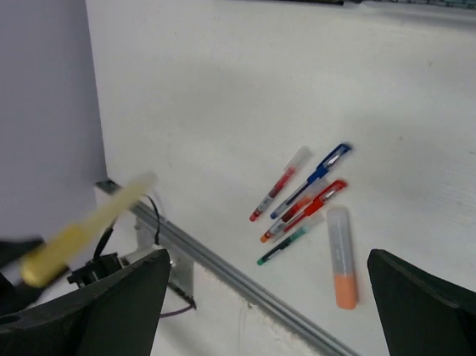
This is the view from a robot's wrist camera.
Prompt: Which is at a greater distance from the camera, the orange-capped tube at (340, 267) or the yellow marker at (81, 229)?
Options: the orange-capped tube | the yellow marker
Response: the orange-capped tube

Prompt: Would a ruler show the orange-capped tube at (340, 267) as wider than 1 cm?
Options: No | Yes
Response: Yes

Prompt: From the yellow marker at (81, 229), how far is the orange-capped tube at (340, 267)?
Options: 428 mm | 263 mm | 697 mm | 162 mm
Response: 263 mm

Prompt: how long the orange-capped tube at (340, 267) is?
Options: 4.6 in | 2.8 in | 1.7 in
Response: 4.6 in

